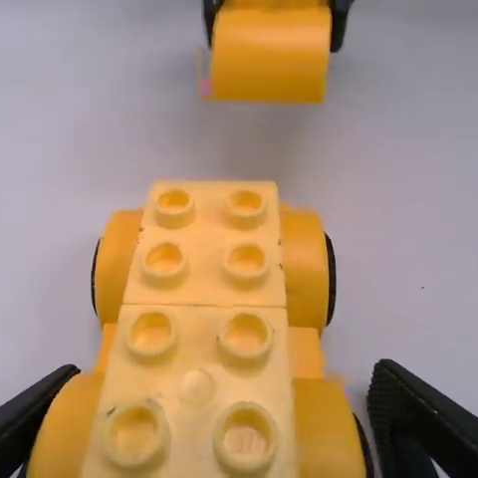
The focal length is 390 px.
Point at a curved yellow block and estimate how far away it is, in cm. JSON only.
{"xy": [271, 52], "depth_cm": 10.8}
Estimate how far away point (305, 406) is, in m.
0.068
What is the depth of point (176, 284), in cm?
7.7
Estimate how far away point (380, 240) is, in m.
0.137
